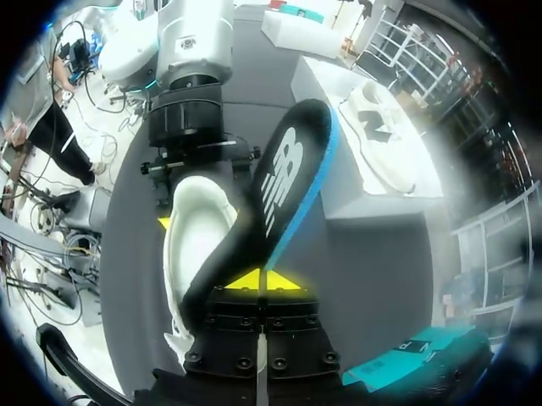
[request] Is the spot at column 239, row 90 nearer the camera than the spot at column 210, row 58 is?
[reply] nope
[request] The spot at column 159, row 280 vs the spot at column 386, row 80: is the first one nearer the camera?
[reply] yep
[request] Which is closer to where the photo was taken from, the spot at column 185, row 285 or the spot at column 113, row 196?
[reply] That would be the spot at column 185, row 285.
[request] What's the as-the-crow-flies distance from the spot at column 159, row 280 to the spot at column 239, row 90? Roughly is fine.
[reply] I'd say 43 centimetres.
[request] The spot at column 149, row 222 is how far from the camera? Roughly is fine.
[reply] About 23 centimetres.
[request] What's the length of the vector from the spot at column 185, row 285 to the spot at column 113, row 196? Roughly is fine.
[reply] Approximately 23 centimetres.
